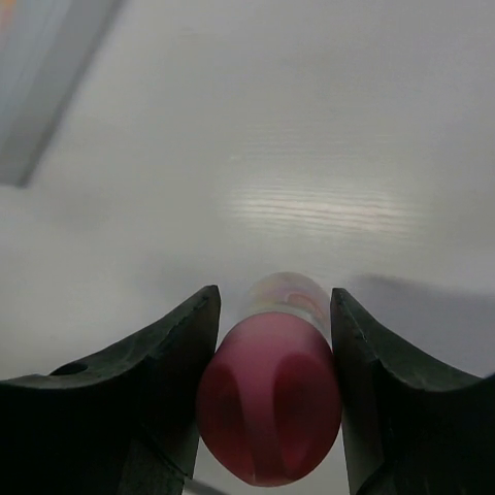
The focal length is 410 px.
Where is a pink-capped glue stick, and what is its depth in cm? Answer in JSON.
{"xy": [267, 402], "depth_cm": 9.2}
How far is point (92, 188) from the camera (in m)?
0.392
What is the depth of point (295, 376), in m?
0.096
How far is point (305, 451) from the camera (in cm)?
9.6
